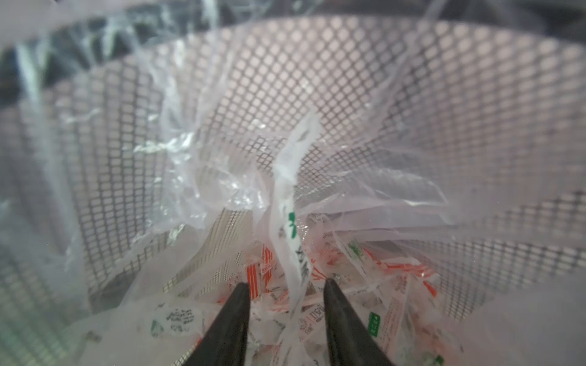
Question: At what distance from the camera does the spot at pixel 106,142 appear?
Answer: 6.6 cm.

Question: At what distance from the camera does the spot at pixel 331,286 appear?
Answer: 8.6 cm.

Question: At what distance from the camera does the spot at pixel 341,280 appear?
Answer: 24.2 cm.

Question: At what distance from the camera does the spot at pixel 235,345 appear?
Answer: 7.5 cm.

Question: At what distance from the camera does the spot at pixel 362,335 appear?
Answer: 6.3 cm.

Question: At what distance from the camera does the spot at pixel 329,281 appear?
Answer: 8.9 cm.

